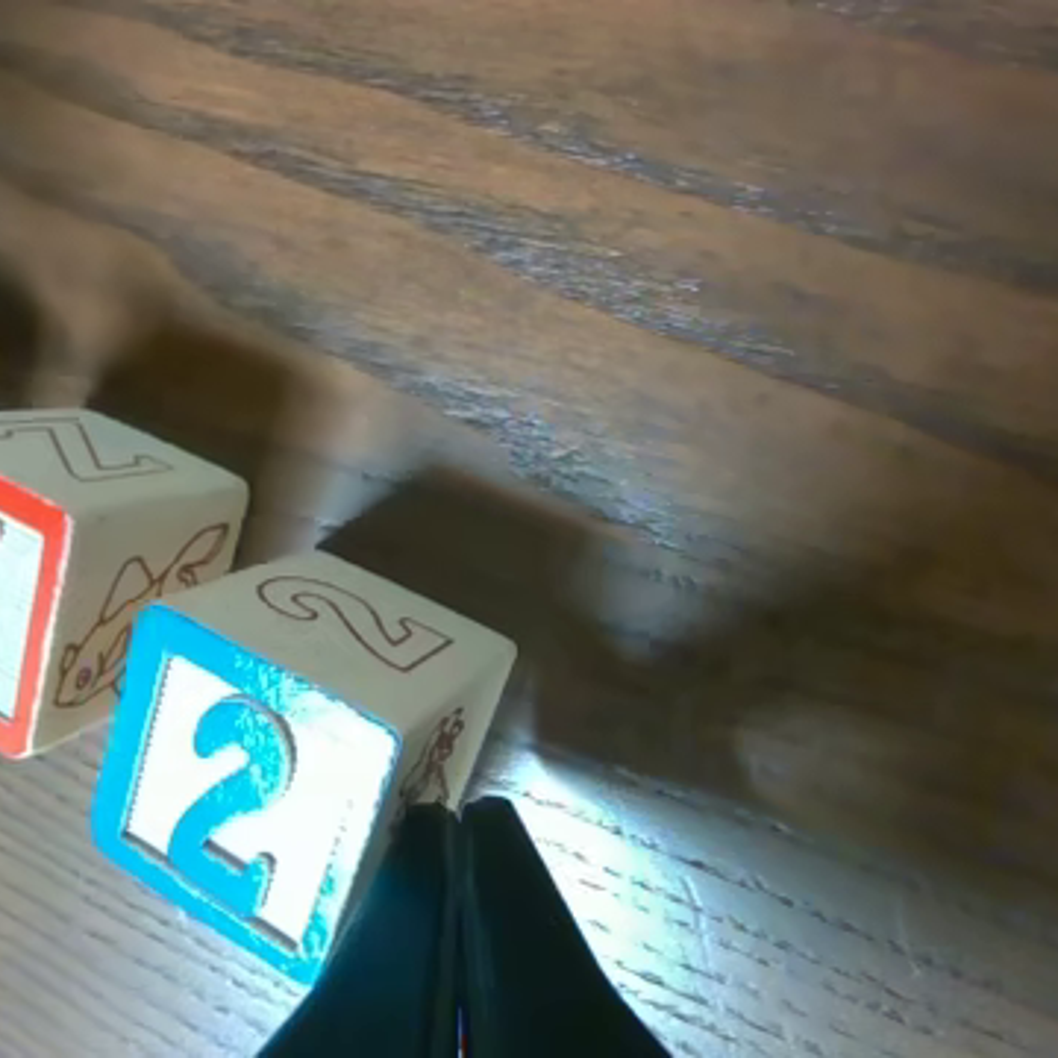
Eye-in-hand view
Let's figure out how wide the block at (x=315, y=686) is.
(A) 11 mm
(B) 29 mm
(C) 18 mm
(B)
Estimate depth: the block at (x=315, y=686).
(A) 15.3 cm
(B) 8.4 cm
(B)
